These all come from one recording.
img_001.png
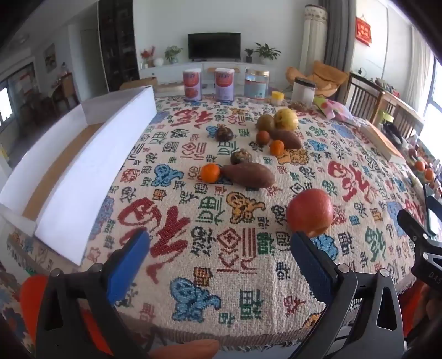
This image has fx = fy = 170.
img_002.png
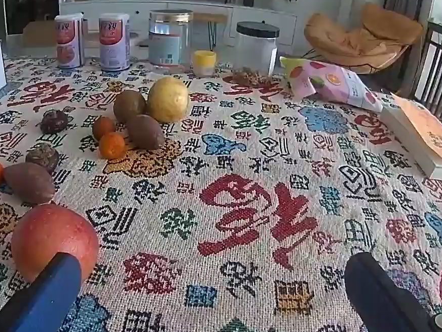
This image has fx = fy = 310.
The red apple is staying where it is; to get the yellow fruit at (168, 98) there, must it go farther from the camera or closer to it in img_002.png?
Closer
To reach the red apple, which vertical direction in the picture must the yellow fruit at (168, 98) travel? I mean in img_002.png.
Down
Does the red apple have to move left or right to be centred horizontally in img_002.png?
Right
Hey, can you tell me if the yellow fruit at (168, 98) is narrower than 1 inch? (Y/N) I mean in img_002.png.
N
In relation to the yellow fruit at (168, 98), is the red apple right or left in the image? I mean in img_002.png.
Left
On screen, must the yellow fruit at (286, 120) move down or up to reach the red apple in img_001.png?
Down
